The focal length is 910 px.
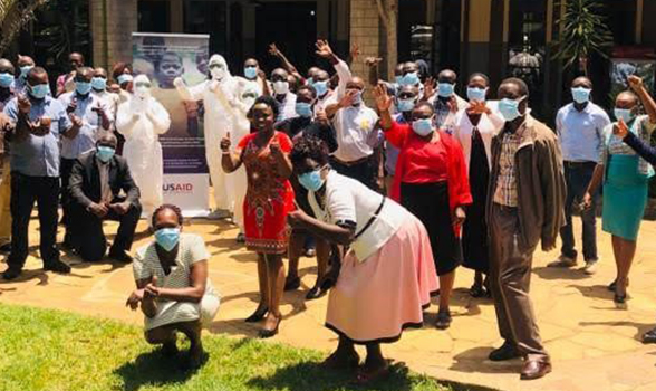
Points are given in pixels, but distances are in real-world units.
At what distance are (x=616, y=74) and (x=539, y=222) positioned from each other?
10.7m

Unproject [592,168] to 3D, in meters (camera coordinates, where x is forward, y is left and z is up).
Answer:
(8.72, -2.53, 0.26)

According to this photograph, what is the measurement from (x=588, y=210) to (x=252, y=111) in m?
3.29

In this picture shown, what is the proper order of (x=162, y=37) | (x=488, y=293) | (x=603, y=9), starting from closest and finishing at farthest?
(x=488, y=293)
(x=162, y=37)
(x=603, y=9)

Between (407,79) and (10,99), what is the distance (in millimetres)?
3891

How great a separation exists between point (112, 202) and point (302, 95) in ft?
7.31

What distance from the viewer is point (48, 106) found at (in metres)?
8.72

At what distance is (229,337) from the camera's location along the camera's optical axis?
6.58 m

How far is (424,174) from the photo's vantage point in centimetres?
683

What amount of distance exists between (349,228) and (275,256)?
147cm

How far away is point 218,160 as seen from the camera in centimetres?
1078

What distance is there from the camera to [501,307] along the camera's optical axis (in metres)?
6.20

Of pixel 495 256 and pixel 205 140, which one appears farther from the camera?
pixel 205 140

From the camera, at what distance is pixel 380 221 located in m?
5.52

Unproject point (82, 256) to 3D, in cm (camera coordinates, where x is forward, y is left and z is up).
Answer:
(921, 250, -62)

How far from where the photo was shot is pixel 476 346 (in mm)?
6541

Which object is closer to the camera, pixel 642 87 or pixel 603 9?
pixel 642 87

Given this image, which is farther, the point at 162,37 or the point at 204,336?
the point at 162,37

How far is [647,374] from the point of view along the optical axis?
5875mm

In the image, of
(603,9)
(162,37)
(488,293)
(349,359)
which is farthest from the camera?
(603,9)

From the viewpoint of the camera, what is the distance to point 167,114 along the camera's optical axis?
10553mm

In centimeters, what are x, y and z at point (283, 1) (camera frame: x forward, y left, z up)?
(2186, 106, 463)

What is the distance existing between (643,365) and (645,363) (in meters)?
0.06
